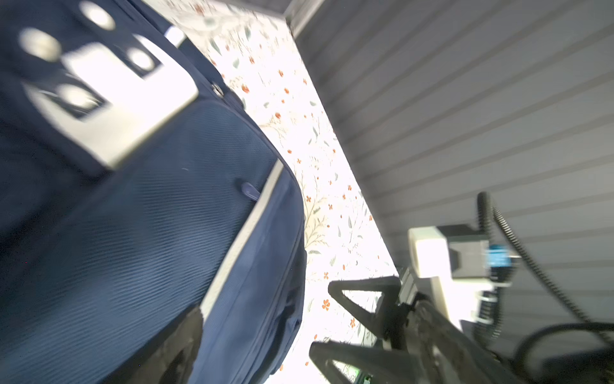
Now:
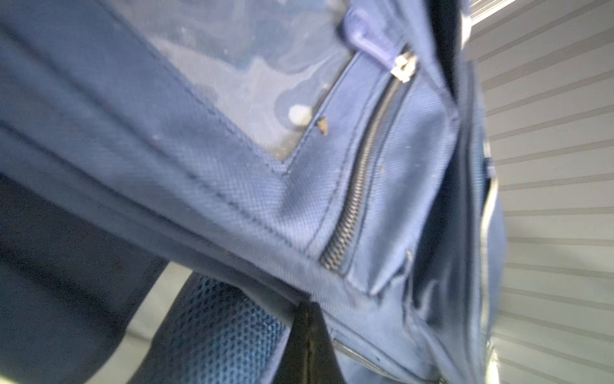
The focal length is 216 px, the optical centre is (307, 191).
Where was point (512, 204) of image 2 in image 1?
[389, 159]
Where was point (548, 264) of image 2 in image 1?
[425, 201]
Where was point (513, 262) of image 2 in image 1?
[404, 207]
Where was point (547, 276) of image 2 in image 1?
[427, 210]
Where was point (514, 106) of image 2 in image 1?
[365, 73]
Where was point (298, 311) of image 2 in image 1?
moved
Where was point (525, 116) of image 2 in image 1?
[375, 80]
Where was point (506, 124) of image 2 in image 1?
[365, 91]
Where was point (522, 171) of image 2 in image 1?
[386, 129]
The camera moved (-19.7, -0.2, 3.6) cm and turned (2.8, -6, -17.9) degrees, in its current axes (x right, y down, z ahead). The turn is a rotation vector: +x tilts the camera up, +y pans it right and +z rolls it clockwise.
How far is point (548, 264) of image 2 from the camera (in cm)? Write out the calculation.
Same point in image 1: (425, 201)
Lens distortion: small
Without the rotation = (425, 201) rotated by (-2.8, 6, 17.9) degrees = (446, 255)
Disparity in x = 446 − 548 = -102 px
Pixels from centre = 446 − 307 = 139 px
Depth = (focal length × move right − pixels from centre × move ahead) ÷ disparity = (216 × (-19.7) − 139 × 3.6) ÷ (-102) = (-4255.2 − 500.4) ÷ (-102) = -4755.6 ÷ (-102) = 46.6 cm
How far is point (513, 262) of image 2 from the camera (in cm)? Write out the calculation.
Same point in image 1: (404, 207)
Lens distortion: small
Without the rotation = (404, 207) rotated by (-2.8, 6, 17.9) degrees = (421, 253)
Disparity in x = 421 − 513 = -92 px
Pixels from centre = 421 − 307 = 114 px
Depth = (focal length × move right − pixels from centre × move ahead) ÷ disparity = (216 × (-19.7) − 114 × 3.6) ÷ (-92) = (-4255.2 − 410.4) ÷ (-92) = -4665.6 ÷ (-92) = 50.7 cm
